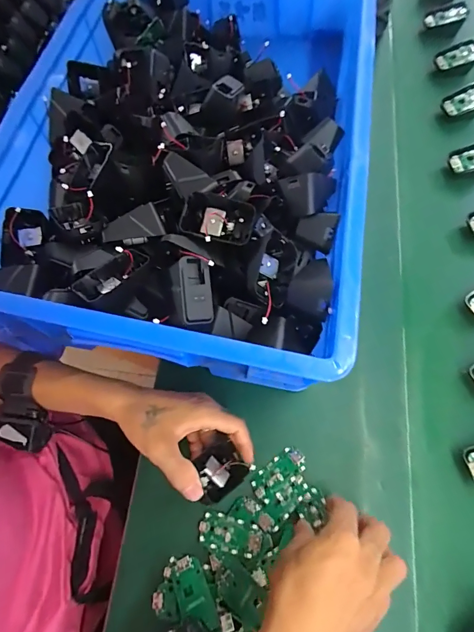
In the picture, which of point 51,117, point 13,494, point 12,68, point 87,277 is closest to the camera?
point 87,277

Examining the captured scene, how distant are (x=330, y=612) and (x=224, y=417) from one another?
0.545 ft

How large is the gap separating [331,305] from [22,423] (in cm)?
32.4

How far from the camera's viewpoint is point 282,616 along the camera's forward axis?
27.1 centimetres

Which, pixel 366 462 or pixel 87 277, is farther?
pixel 366 462

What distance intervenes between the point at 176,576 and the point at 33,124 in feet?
1.700

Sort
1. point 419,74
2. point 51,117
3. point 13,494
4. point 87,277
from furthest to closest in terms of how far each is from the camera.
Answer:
point 419,74 → point 51,117 → point 13,494 → point 87,277

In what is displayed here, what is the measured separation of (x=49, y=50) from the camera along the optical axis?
1.453 ft

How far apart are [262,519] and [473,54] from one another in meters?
0.778

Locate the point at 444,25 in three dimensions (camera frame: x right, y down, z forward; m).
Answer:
(0.384, -0.540, 0.645)

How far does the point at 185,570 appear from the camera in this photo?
372 millimetres

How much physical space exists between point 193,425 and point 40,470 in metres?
0.222

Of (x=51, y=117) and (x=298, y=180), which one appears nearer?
(x=298, y=180)

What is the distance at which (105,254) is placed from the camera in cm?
35.5

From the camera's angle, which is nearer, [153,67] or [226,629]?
[226,629]

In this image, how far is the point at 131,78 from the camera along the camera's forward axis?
461 mm

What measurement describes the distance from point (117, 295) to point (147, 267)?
41 millimetres

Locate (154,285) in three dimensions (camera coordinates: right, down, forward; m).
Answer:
(-0.084, -0.032, 0.360)

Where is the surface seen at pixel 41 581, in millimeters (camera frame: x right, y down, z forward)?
(-206, 277, 389)

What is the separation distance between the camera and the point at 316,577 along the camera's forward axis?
0.283m

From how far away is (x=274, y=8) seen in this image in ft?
1.971

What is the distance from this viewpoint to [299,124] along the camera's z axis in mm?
487

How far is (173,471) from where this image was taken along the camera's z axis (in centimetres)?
32.0
